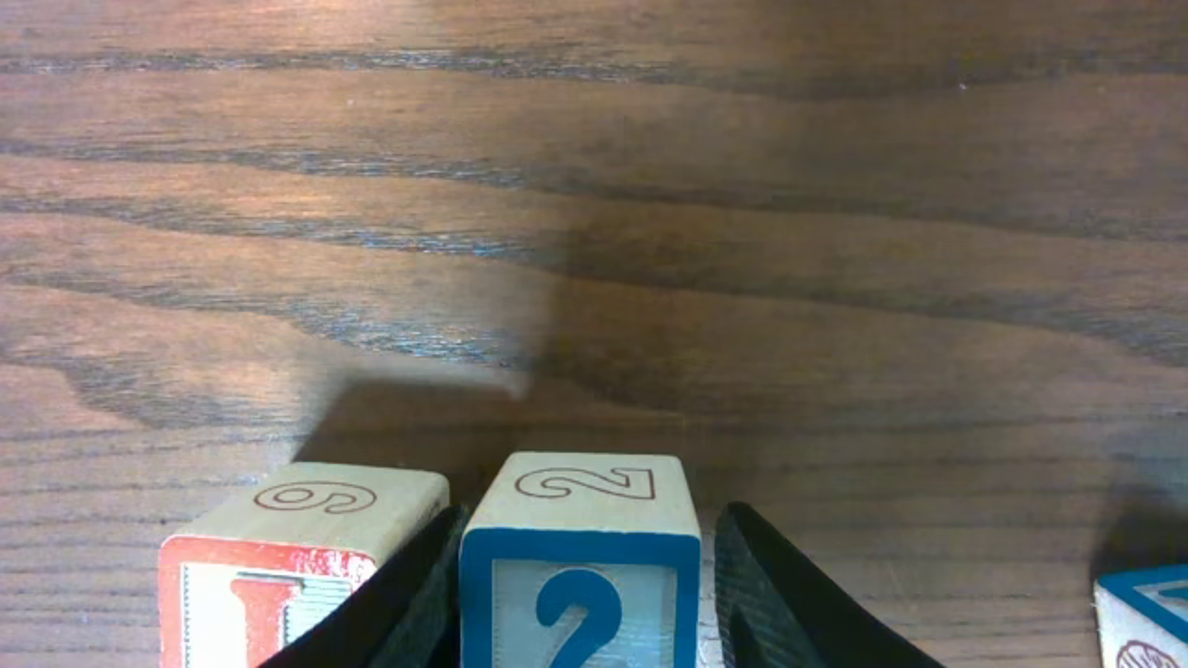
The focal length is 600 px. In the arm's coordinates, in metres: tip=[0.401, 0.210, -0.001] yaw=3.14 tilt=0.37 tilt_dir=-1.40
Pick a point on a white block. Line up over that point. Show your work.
White block: pixel (580, 574)
Going straight down, the gripper lands at: (587, 552)
Gap right in the image ≈ 0.000 m
Gap up in the image ≈ 0.007 m (measured parallel to the ground, though from here the point appears below the landing spot)
Image right, in the arm's axes = (cos(yaw), sin(yaw)) = (cos(3.14), sin(3.14)) = (-1.000, 0.002)
Image up, in the arm's axes = (-sin(yaw), cos(yaw)) = (-0.002, -1.000)
Move = gap right × image right + gap up × image up = 0.000 × (-1.000, 0.002) + 0.007 × (-0.002, -1.000) = (0.000, -0.007) m
Goal = tip + move = (0.401, 0.210) + (0.000, -0.007) = (0.401, 0.203) m
Distance to move = √(0.000² + (-0.007)²) = 0.007 m
Already lined up (within 0.02 m)? 0.007 < 0.02, so yes
